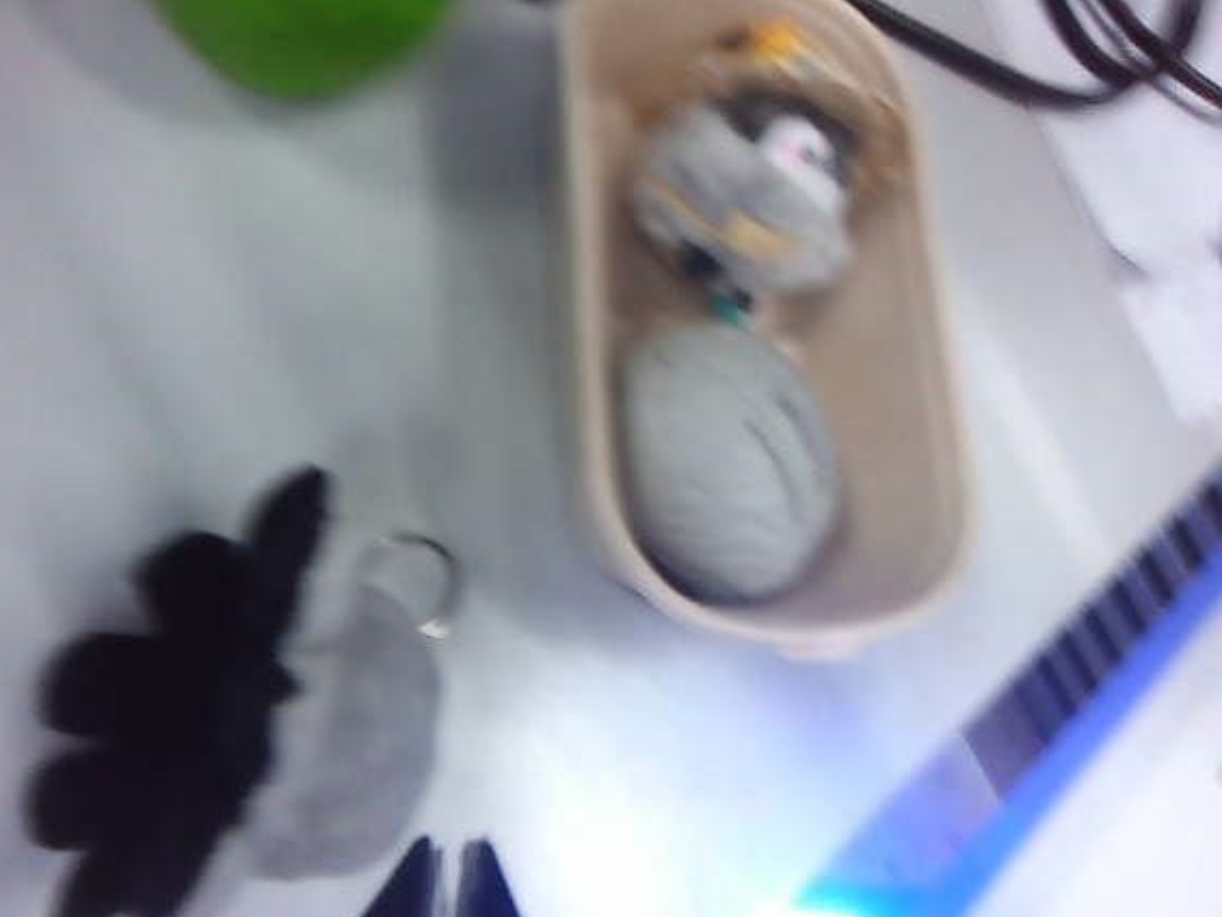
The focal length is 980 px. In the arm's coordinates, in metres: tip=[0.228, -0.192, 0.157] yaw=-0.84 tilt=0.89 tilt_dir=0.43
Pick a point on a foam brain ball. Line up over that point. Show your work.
Foam brain ball: at (725, 437)
Going straight down, the gripper lands at: (316, 829)
Offset right in the picture ≈ 0.086 m
Offset up in the picture ≈ 0.087 m
Picture right, in the arm's axes = (cos(yaw), sin(yaw)) = (cos(-0.84), sin(-0.84)) = (0.667, -0.745)
Picture up, in the arm's axes = (-sin(yaw), cos(yaw)) = (0.745, 0.667)
Move = offset right × picture right + offset up × picture up = 0.086 × (0.667, -0.745) + 0.087 × (0.745, 0.667) = (0.122, -0.006) m
Goal = tip + move = (0.228, -0.192) + (0.122, -0.006) = (0.350, -0.198) m
Length of the move = √(0.122² + (-0.006)²) = 0.122 m
Lined up before moving (within 0.02 m)? 0.122 ≥ 0.02, so no
